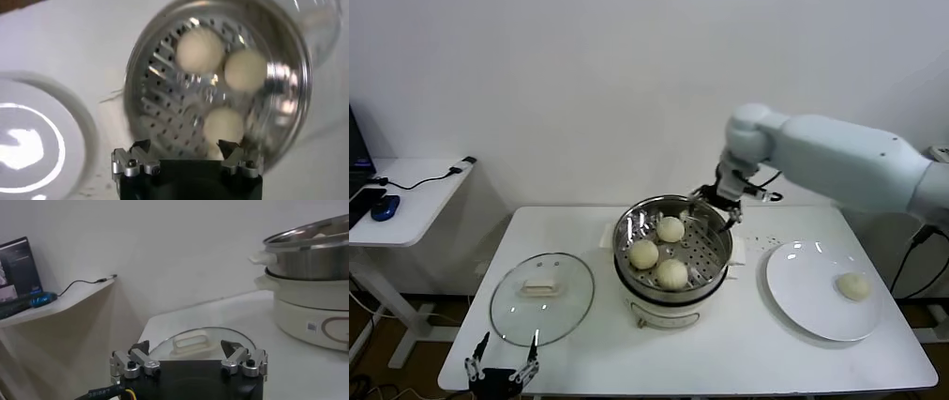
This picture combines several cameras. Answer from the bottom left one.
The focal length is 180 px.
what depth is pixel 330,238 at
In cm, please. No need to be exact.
~27cm
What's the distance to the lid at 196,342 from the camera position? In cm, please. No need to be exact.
~43cm
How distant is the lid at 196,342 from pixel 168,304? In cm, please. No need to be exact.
~37cm
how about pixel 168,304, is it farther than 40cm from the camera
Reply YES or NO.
YES
